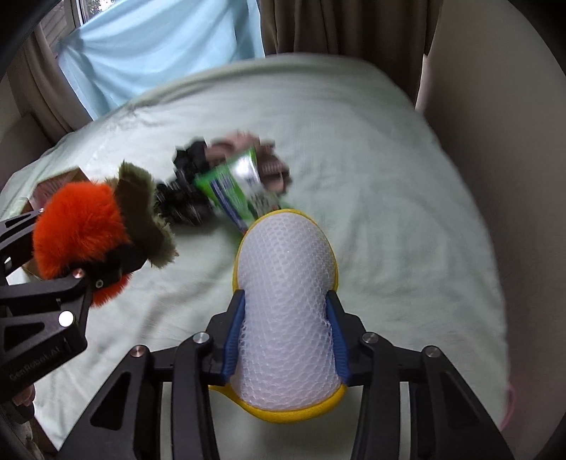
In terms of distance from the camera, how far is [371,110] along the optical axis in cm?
30.6

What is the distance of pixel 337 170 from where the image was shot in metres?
0.24

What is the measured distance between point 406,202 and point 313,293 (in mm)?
169

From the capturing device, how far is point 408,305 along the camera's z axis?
5.90 inches

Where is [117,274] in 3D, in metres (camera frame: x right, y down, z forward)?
(-0.070, 0.014, 0.072)

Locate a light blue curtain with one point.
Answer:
(159, 46)

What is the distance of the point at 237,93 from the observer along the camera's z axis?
392mm

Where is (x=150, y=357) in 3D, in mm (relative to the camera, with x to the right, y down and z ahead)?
(-52, 47, 66)

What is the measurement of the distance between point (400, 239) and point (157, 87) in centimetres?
76.5

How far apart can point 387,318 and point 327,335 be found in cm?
9.0

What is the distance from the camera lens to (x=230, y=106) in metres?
0.36

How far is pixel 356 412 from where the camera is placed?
0.372 ft

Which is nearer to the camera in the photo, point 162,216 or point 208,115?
point 162,216

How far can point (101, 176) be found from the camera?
31.9 centimetres

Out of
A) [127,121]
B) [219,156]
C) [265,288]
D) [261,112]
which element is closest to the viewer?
[265,288]

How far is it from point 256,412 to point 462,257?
0.723 ft

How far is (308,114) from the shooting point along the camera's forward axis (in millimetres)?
311

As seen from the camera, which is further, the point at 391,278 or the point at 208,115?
the point at 208,115
